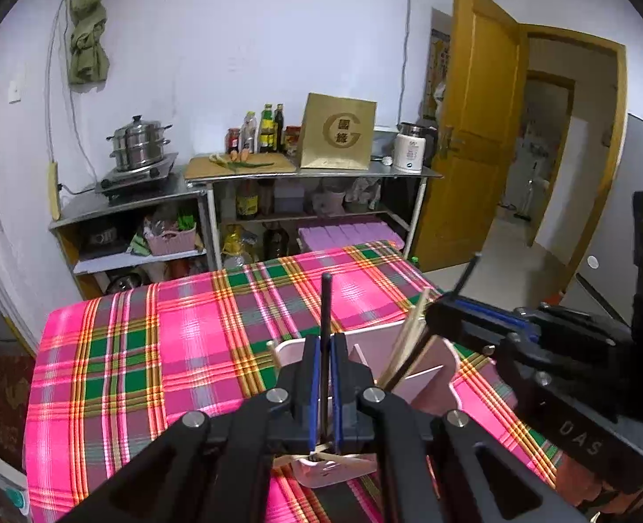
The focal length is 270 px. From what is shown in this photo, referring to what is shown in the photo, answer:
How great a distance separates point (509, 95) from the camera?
3.974 ft

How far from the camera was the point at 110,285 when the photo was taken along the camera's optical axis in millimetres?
1080

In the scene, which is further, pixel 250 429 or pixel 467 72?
pixel 467 72

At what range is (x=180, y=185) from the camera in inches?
36.80

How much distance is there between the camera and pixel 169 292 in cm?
43.6

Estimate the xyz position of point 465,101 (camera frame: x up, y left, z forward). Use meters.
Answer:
(0.885, -0.782, 1.148)

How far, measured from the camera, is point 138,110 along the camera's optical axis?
977 mm

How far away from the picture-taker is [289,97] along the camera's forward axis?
123.8 cm

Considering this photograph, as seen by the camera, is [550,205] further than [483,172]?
Yes

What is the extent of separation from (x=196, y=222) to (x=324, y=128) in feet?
2.118

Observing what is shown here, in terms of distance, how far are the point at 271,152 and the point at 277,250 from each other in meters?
0.570

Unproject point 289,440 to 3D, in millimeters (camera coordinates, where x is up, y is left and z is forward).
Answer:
(-50, 9, 64)

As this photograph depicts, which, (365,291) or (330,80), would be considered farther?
(330,80)

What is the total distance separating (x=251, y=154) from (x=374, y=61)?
0.911 meters

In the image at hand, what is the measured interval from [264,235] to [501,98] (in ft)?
5.779

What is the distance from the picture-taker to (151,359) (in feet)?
1.036

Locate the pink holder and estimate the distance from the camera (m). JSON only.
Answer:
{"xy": [416, 378], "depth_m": 0.211}

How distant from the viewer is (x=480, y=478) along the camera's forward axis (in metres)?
0.039
